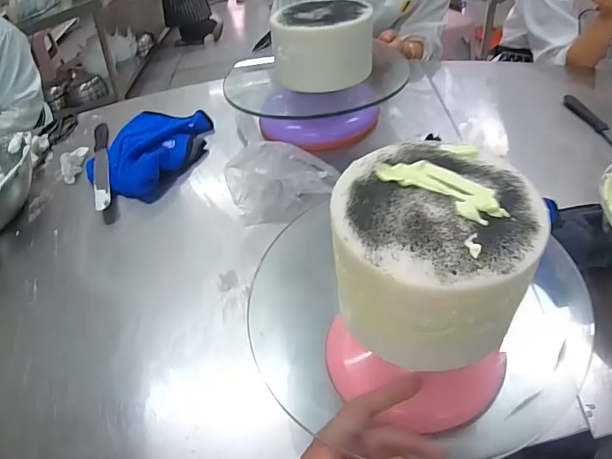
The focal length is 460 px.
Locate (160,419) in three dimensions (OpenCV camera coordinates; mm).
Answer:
(-161, 187, 437)

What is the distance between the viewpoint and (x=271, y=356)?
1.536 feet

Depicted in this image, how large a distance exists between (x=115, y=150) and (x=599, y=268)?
75.3 cm

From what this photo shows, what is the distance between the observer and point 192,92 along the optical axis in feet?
3.087

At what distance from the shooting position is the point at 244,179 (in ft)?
1.956

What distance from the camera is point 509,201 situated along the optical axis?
0.294 m

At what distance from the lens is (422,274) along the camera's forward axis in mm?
258

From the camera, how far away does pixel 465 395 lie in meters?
0.378

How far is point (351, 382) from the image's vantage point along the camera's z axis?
0.410 metres

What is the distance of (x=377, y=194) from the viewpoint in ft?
1.025

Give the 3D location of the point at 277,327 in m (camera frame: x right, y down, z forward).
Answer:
(-0.033, 0.104, 0.491)

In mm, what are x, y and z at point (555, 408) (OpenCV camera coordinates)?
(237, 173, 377)

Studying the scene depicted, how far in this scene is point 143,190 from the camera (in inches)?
26.48
